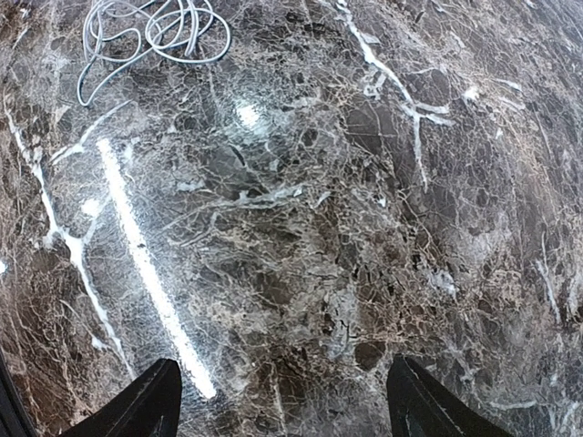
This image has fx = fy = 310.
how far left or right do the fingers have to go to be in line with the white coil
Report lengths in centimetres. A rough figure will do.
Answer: Left: 8 centimeters.
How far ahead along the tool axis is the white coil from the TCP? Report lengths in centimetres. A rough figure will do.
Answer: 17 centimeters.
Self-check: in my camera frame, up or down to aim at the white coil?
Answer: Up.
